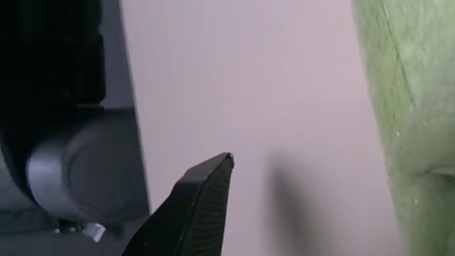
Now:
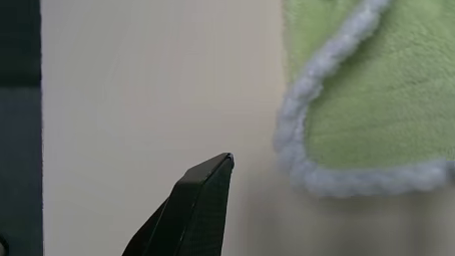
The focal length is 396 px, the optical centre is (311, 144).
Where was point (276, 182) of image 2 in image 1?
out of view
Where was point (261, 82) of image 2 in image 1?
[365, 227]
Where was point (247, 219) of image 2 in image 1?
out of view
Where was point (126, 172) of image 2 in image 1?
out of view
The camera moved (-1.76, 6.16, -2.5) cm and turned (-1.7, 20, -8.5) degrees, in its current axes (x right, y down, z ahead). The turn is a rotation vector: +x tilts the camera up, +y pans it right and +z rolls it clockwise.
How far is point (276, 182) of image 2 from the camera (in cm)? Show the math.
Match in image 1: out of view, so can't triangulate
Depth by eye ≈ 21.1 cm
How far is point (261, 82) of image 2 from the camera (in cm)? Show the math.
Match in image 1: (365, 227)
Lens distortion: small
Corrected for the turn = (365, 227) rotated by (1.7, -20, 8.5) degrees = (213, 213)
Parallax in y = 213 − 82 = 131 px
Pixels from centre = 213 − 144 = 69 px
Depth = (focal length × move down − pixels from centre × move ahead) / parallax = (396 × 6.16 − 69 × (-2.5)) / 131 = (2439.36 − (-172.5)) / 131 = 2611.86 / 131 = 19.9 cm
